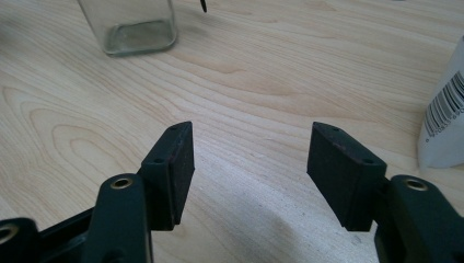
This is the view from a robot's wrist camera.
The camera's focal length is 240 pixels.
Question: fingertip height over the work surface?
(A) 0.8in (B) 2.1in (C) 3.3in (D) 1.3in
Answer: D

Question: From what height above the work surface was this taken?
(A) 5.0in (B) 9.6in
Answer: A

